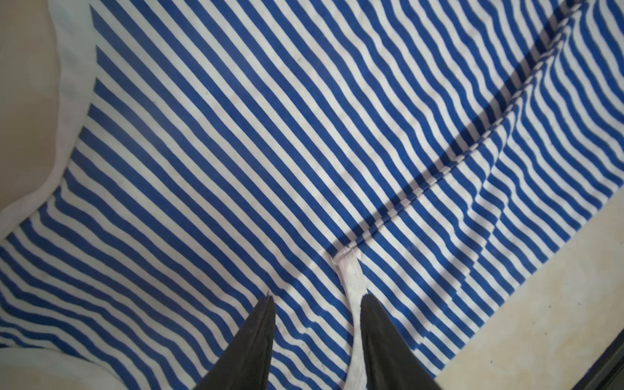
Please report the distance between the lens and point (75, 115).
10.7 centimetres
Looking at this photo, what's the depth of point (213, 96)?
11.3 centimetres
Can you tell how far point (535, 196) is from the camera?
14.8 centimetres
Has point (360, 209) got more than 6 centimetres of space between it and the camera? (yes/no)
Yes
